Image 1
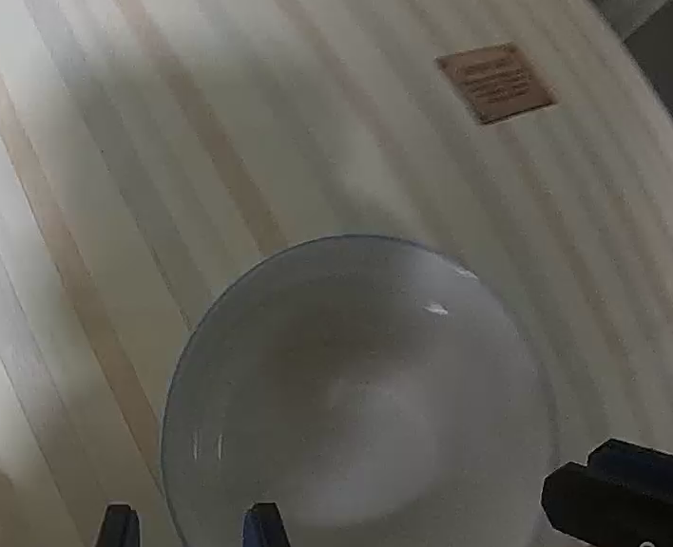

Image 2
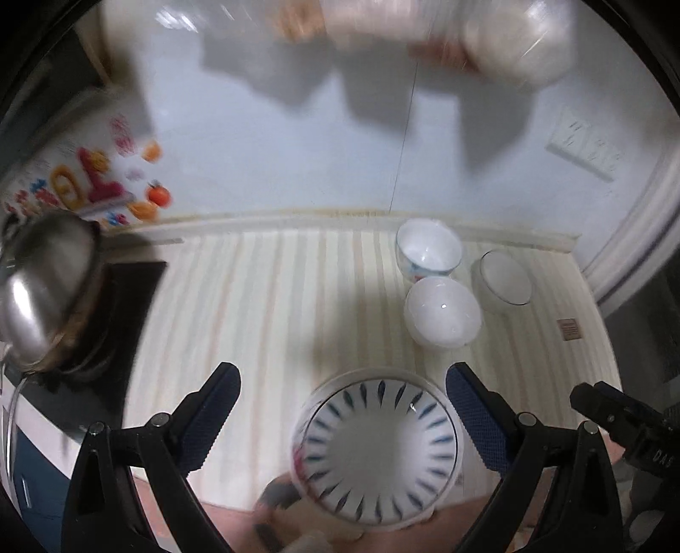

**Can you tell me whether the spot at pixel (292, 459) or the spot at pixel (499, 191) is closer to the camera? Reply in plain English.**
It's the spot at pixel (292, 459).

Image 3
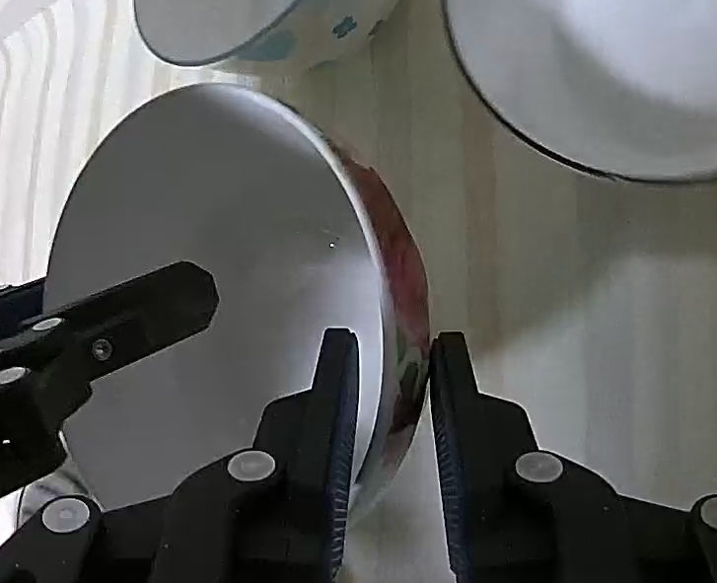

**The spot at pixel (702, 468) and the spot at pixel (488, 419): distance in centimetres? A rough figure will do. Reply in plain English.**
Around 12 cm, point to point.

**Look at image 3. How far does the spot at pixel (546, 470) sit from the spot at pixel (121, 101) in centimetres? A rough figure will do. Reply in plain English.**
That's roughly 31 cm.

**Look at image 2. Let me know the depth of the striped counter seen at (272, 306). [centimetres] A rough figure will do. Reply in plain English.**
The camera is 39 cm from the striped counter seen at (272, 306).

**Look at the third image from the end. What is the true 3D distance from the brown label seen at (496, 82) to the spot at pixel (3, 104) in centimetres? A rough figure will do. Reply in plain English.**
Looks like 28 cm.

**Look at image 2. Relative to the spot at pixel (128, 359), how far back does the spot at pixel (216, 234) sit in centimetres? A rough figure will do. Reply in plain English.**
Around 15 cm, I think.

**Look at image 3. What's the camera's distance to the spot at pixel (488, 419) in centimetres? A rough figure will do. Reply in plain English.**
9 cm, roughly.

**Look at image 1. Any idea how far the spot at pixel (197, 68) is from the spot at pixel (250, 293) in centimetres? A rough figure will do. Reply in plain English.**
I'd say 18 cm.

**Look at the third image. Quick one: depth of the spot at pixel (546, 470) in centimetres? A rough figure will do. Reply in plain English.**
8 cm, roughly.

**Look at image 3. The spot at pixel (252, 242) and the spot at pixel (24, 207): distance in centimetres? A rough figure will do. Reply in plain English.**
Approximately 30 cm.

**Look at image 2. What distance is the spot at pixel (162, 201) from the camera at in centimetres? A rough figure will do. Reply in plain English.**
41 cm from the camera.

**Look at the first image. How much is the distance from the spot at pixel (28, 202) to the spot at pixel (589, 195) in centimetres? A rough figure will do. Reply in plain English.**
Around 32 cm.

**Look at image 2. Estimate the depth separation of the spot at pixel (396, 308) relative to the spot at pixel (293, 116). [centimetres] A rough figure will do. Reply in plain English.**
It's 9 cm farther away.

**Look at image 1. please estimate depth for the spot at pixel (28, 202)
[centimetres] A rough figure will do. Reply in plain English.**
Looks like 23 cm.

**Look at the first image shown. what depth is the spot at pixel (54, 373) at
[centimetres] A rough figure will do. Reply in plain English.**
The depth is 22 cm.

